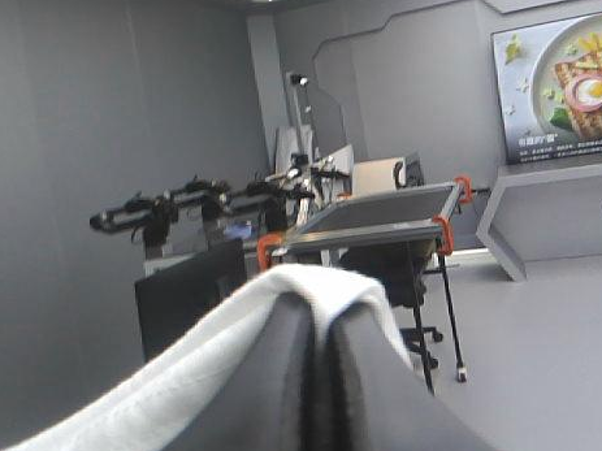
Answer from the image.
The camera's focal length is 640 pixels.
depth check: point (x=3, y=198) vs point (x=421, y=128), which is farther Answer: point (x=421, y=128)
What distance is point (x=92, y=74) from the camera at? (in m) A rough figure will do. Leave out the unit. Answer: 2.6
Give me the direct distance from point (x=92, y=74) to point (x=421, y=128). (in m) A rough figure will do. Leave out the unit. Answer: 1.9
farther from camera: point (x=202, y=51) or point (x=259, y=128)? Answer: point (x=259, y=128)
